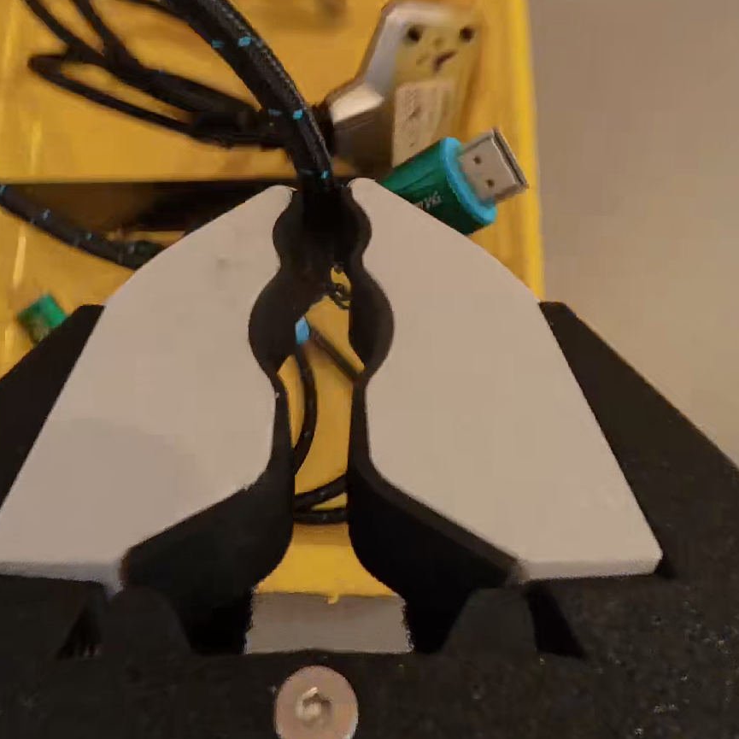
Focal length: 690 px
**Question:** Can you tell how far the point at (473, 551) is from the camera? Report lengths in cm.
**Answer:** about 7.0 centimetres

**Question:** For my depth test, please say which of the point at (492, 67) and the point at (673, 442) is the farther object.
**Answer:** the point at (492, 67)

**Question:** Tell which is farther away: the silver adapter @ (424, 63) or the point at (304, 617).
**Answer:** the point at (304, 617)

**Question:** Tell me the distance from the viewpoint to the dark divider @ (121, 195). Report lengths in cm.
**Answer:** about 26.6 centimetres

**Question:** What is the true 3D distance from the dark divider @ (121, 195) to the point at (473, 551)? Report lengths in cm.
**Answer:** about 24.2 centimetres

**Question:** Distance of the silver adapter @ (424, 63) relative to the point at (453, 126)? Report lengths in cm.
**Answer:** about 3.4 centimetres

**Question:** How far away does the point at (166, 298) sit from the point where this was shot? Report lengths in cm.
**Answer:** about 9.4 centimetres

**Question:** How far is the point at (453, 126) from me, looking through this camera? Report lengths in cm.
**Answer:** about 28.5 centimetres

